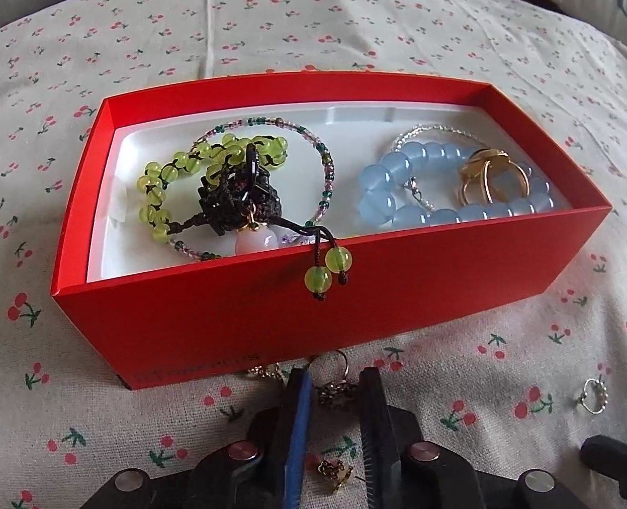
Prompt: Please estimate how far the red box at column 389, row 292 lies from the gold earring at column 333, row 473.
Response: Approx. 0.058 metres.

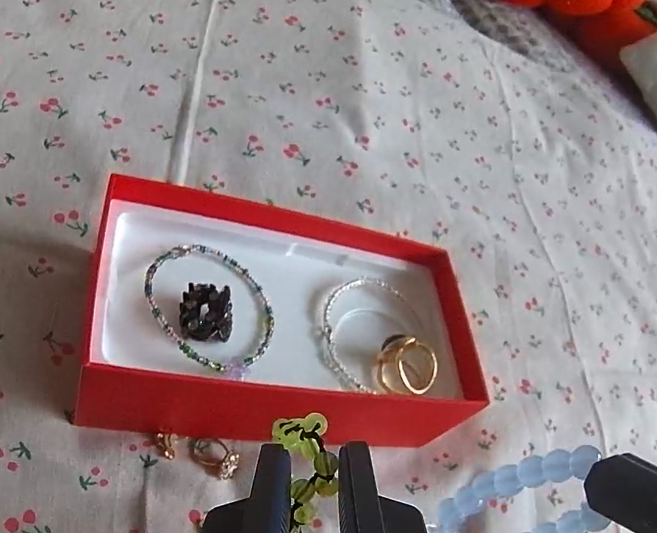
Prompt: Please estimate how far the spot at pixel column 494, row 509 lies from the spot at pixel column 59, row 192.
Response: Approx. 0.290 metres.

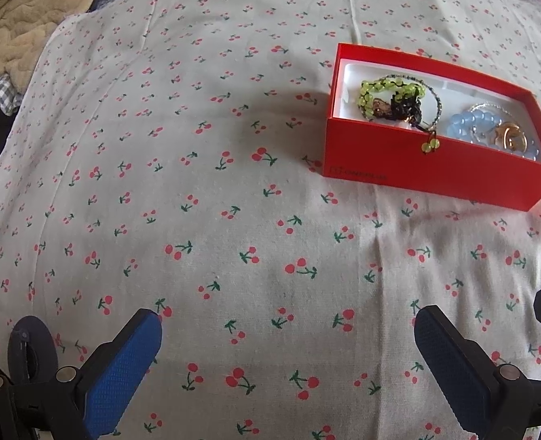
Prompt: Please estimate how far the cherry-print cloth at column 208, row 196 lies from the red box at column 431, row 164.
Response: Approx. 0.153 metres.

